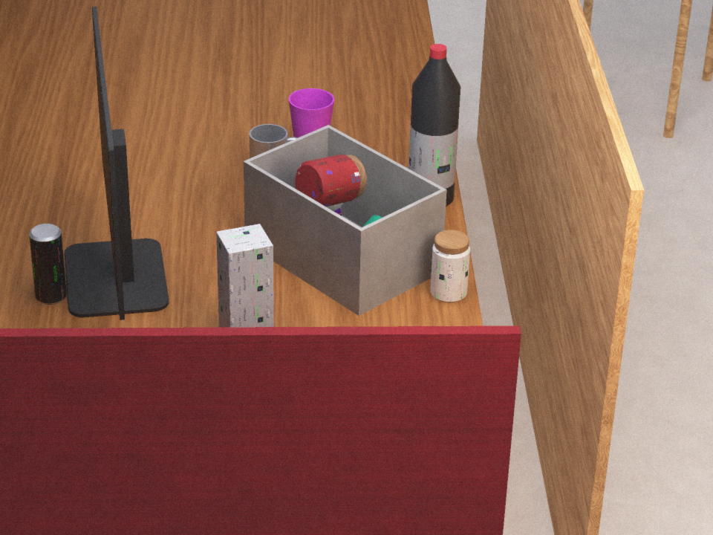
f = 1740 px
What is the length of the jar at x=332, y=179 at its widest or tallest, whichever is longer, in metres?
About 0.12m.
What is the true length of the can at x=47, y=264, not its size in pixels, in metres?
About 0.14m.
How far apart, point to point, are the bottle at x=435, y=122 and the can at x=47, y=264, in metres?
About 0.74m.
0.05m: is the jar at x=332, y=179 wider than that? Reply YES or NO.
YES.
The can at x=47, y=264 — how wide is it in reality, in metres?
About 0.05m.
Range to the jar at x=332, y=179, in metres?
About 2.97m.
